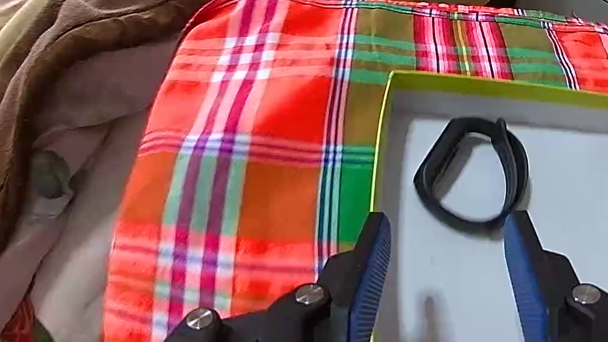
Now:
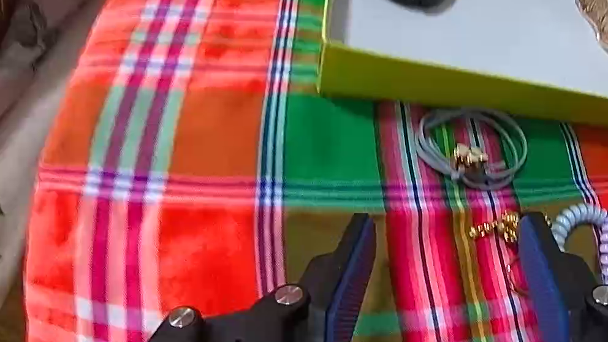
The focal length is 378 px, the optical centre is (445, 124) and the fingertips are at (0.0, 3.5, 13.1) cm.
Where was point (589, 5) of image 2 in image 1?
out of view
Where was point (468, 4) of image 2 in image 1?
[543, 197]
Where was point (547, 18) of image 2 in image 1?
out of view
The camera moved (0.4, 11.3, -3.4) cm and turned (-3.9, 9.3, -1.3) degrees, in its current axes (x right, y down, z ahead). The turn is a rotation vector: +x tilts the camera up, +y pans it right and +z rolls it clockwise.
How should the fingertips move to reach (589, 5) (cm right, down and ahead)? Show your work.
Match in image 1: out of view, so can't triangulate
Depth: about 28.7 cm
Right of the camera: about 11.9 cm
Down from the camera: about -9.9 cm
Offset = (right, down, depth) - fingertips = (11.9, -9.9, 28.7) - (0.0, 3.5, 13.1) = (11.9, -13.4, 15.6) cm
Between the fingers? no
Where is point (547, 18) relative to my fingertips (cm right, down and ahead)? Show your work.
Match in image 1: out of view, so can't triangulate
Depth: about 27.2 cm
Right of the camera: about 7.7 cm
Down from the camera: about -8.1 cm
Offset = (right, down, depth) - fingertips = (7.7, -8.1, 27.2) - (0.0, 3.5, 13.1) = (7.7, -11.6, 14.1) cm
Between the fingers? no
